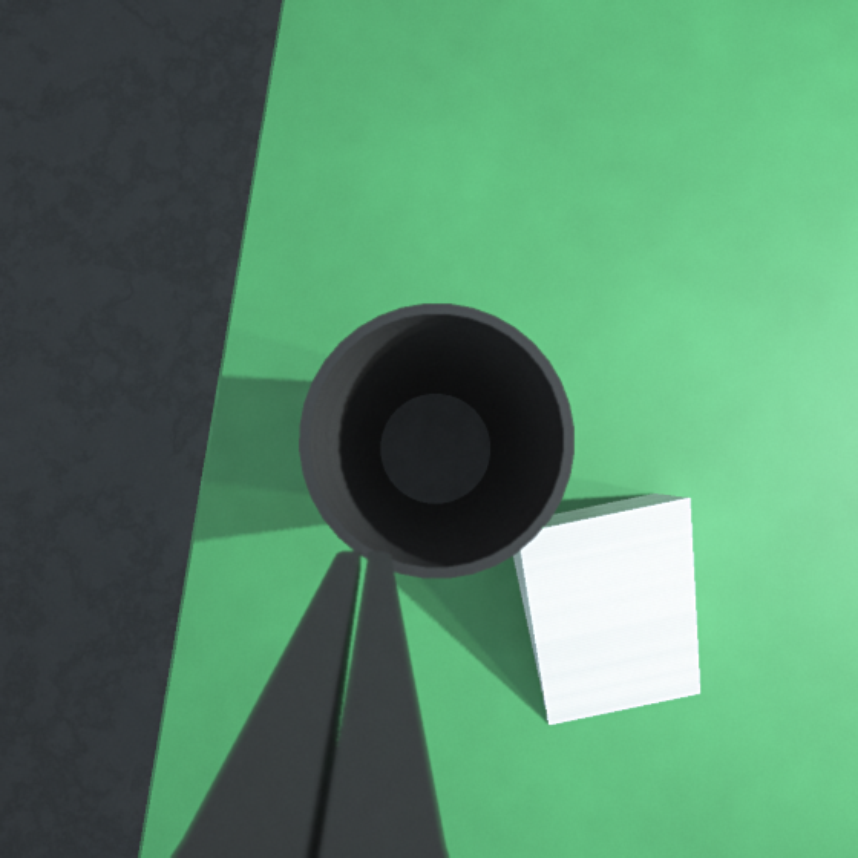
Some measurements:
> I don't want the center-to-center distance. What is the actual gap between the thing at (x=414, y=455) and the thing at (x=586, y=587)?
1.4 cm
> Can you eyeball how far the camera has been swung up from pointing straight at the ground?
3°
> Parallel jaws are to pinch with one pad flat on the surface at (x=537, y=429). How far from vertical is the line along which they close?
84°
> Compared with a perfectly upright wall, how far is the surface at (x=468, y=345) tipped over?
6°
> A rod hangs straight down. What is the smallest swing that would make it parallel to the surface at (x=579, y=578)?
66°
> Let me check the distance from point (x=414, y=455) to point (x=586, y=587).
8.8 cm
